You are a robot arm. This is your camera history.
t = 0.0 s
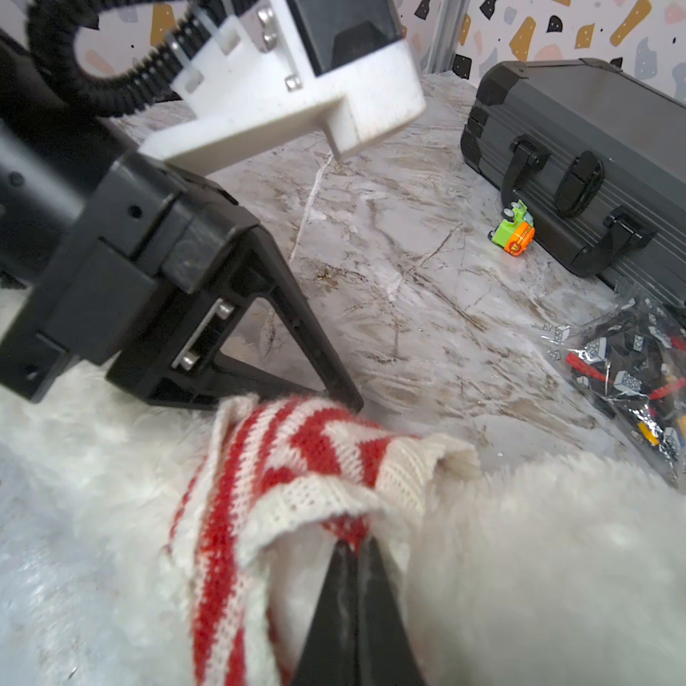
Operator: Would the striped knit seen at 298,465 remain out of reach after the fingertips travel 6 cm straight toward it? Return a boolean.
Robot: False
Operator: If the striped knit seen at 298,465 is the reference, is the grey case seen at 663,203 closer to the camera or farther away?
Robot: Farther
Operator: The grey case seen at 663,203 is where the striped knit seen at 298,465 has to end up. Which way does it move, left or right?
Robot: Right
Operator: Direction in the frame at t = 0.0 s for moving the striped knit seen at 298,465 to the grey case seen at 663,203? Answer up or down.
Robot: Up
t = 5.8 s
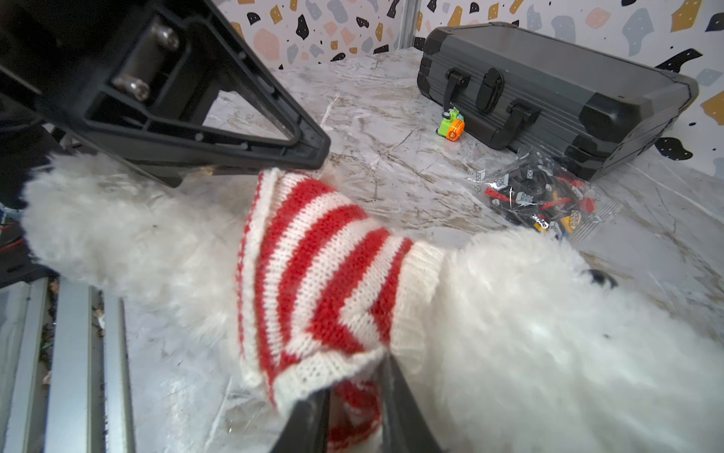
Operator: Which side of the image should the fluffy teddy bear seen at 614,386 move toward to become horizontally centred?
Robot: Left
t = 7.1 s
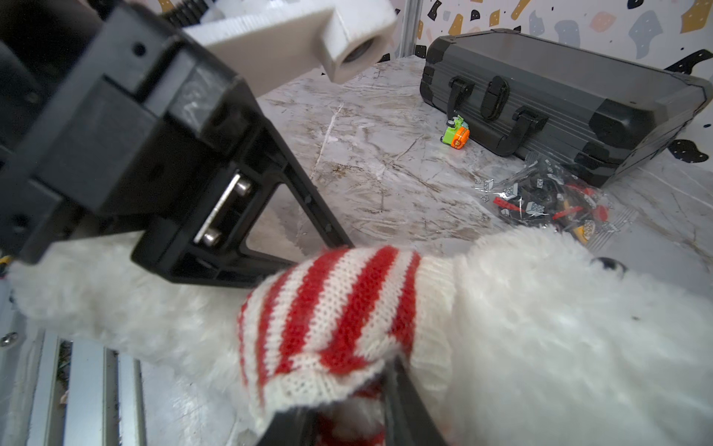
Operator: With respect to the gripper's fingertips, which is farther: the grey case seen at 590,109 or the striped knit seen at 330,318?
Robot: The grey case
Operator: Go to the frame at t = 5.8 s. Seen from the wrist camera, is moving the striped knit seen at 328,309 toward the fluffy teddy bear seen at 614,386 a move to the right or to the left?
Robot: Right
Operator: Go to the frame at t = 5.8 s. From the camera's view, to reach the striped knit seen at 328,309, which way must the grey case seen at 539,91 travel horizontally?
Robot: Left
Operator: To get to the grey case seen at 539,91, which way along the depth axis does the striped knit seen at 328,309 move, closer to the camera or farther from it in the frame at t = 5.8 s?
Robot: Farther
